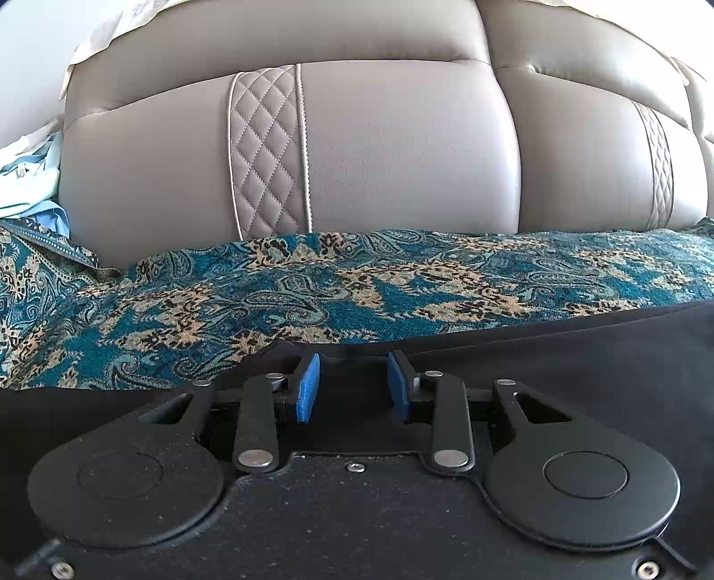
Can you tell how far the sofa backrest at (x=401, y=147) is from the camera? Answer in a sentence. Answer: It's 36.7cm away.
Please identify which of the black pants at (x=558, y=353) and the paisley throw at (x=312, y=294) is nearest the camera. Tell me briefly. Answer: Looks like the black pants.
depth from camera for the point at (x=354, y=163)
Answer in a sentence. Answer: The camera is 36.1cm from the point at (x=354, y=163).
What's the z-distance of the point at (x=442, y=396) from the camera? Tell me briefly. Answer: Estimated at 8.8cm.
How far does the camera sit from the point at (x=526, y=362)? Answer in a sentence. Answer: That's 14.9cm.
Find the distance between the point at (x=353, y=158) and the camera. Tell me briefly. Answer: Approximately 36.0cm.
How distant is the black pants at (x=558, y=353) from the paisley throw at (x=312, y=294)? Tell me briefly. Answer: 17.8cm or so.
